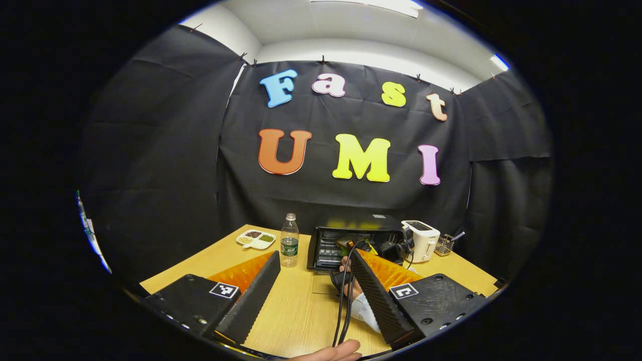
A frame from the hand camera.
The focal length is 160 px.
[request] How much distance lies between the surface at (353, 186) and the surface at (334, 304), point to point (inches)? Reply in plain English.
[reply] roughly 26.3in
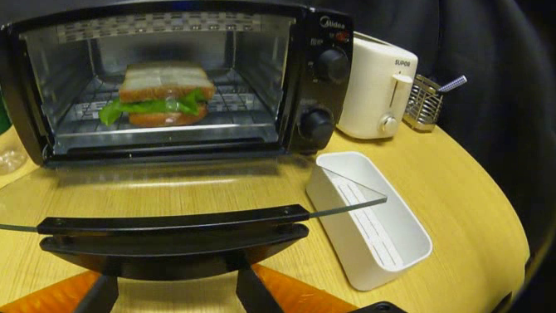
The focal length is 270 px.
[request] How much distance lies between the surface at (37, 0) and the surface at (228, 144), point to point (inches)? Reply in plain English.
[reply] roughly 23.4in
